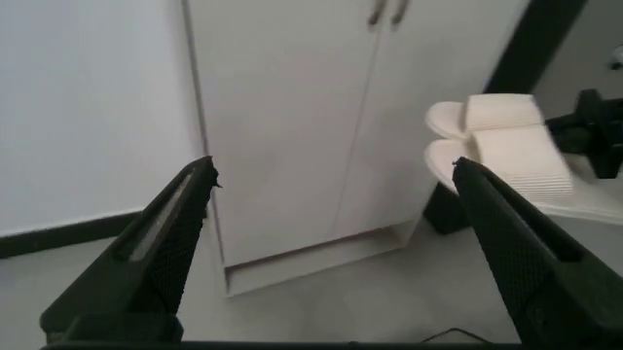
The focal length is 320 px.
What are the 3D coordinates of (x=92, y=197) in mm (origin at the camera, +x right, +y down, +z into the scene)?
(-392, 32, 578)

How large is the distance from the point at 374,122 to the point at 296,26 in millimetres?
182

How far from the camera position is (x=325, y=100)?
381mm

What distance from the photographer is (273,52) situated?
0.316m

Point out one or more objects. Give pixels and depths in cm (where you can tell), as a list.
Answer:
- cabinet (282, 126): 37.9 cm
- cream slippers (496, 146)

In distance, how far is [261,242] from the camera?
0.514 m

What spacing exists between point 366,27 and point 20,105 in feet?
1.587

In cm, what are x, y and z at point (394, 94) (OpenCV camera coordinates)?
(11.7, -11.5, 42.5)

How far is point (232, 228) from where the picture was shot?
460 millimetres

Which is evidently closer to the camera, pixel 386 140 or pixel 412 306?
pixel 386 140

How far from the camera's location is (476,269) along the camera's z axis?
0.773 metres

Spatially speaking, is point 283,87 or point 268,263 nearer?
point 283,87

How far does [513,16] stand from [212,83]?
16.33 inches

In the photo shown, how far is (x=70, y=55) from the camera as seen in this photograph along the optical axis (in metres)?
0.435

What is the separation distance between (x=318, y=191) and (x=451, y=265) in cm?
47.9

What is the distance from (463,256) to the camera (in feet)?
2.611

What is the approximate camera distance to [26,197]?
528mm

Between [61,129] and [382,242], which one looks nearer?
[61,129]
